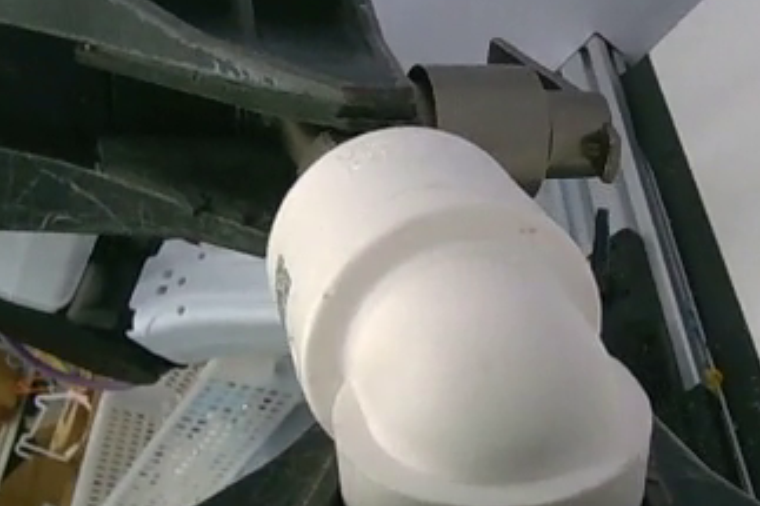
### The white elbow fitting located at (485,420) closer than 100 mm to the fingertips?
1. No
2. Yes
2

